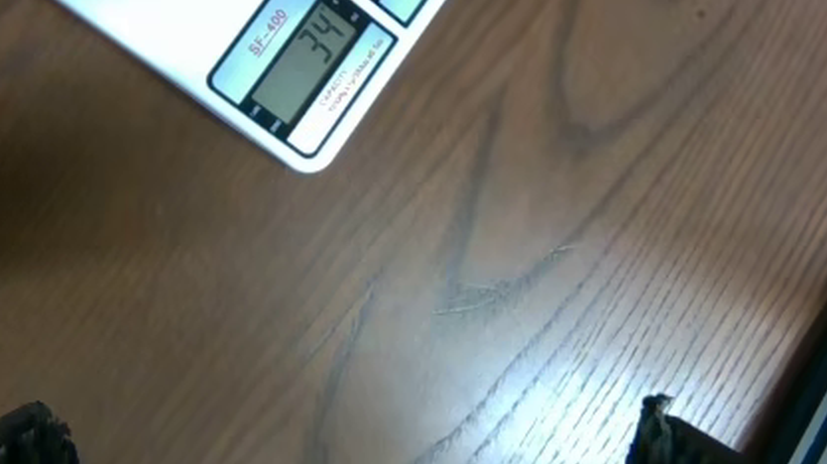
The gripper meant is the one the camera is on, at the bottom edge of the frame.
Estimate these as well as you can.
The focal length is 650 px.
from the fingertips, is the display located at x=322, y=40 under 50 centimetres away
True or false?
true

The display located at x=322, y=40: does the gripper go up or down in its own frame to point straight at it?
Up.

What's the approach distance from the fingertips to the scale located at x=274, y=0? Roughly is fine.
0.21 metres.

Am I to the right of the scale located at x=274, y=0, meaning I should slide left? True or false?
true

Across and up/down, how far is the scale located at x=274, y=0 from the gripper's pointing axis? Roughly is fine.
0.03 metres to the left, then 0.04 metres up.

